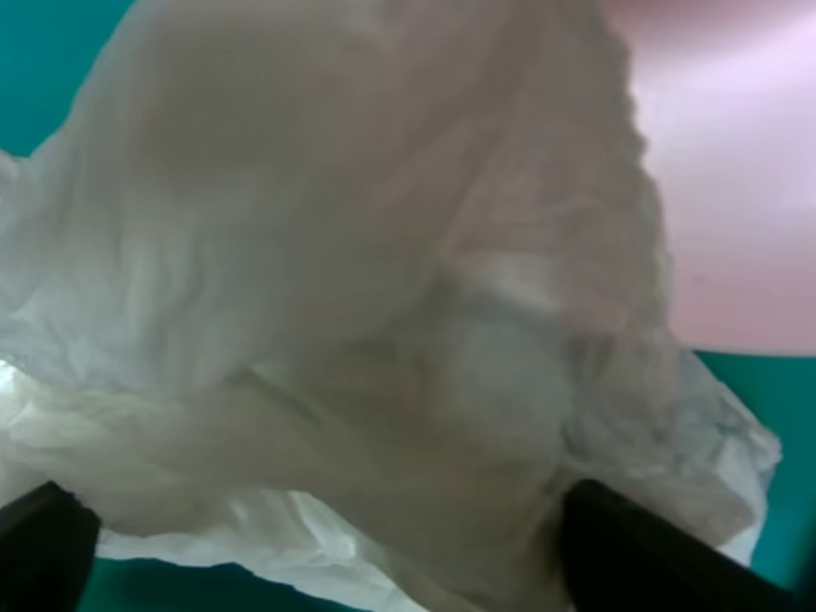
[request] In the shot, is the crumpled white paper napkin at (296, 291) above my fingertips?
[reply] Yes.
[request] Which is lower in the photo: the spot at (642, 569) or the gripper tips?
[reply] The spot at (642, 569).
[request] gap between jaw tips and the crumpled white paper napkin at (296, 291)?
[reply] Approximately 3.7 centimeters.
